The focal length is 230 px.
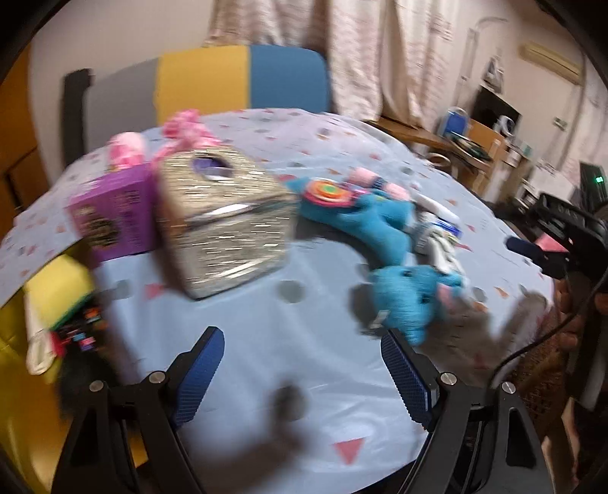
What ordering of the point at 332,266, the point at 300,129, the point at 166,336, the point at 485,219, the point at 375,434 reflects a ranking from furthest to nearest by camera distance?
the point at 300,129
the point at 485,219
the point at 332,266
the point at 166,336
the point at 375,434

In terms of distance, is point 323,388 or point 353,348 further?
point 353,348

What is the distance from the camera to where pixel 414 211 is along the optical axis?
16.48 inches

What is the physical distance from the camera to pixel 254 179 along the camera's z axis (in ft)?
0.686

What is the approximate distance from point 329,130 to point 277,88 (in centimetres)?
44.9

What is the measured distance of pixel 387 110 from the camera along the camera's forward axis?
1.024 metres

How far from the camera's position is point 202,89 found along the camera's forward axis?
0.665 m

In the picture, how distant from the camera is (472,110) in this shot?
137.7cm

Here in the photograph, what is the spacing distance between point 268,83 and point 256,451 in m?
1.088

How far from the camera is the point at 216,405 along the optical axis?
0.158 meters

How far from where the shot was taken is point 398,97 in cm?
93.5

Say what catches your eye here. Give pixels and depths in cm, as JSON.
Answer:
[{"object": "purple box", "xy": [114, 216], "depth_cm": 20.8}, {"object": "glittery silver tissue box", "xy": [224, 228], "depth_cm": 18.4}, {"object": "chair", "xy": [243, 79], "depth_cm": 70.1}]

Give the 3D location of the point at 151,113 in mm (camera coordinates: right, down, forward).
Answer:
(-598, -607, 634)

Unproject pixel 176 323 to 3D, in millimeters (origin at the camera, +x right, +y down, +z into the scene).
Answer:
(-125, 57, 204)

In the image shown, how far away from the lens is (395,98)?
0.957m

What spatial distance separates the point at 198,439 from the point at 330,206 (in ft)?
0.891

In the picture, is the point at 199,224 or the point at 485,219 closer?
the point at 199,224

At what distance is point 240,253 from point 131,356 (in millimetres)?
153
